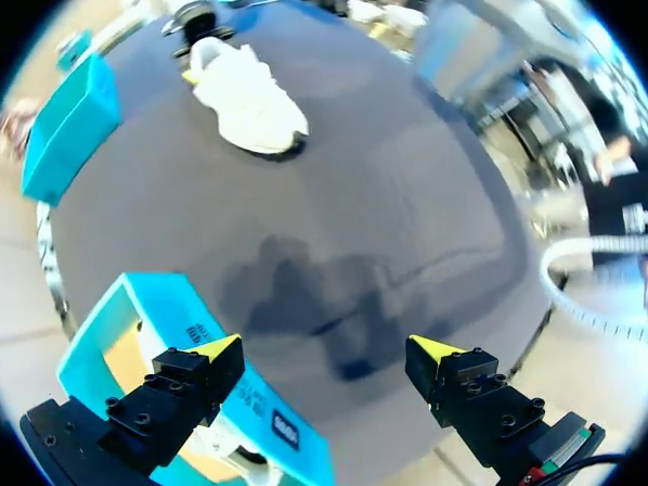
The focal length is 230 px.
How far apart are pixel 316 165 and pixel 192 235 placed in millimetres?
221

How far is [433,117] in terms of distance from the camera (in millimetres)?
397

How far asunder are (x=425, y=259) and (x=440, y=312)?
9.7 cm

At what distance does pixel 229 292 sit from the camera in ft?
1.001

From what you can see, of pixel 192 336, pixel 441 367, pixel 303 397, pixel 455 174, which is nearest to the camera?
pixel 441 367

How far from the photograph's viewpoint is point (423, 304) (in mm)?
340

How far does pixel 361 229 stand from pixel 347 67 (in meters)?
0.362

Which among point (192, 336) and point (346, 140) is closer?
point (192, 336)

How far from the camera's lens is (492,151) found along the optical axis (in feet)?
4.472

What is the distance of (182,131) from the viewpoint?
32.6 cm

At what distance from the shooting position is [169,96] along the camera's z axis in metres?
0.332

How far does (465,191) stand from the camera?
38.0cm

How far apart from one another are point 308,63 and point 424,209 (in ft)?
1.264

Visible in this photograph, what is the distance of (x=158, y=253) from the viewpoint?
0.297 metres

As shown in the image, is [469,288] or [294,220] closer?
[294,220]

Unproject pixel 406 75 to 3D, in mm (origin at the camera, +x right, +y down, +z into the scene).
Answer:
(193, -398, 408)

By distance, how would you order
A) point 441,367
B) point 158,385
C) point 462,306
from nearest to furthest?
point 158,385 < point 441,367 < point 462,306

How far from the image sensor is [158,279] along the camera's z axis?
0.221m

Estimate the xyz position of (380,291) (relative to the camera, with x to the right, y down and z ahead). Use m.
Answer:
(0.086, 0.072, 0.333)

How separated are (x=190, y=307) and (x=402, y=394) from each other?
362 mm

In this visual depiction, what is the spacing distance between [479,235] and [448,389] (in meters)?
0.407

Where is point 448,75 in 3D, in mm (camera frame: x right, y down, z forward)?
(435, -602, 562)

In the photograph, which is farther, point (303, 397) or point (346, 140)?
point (346, 140)
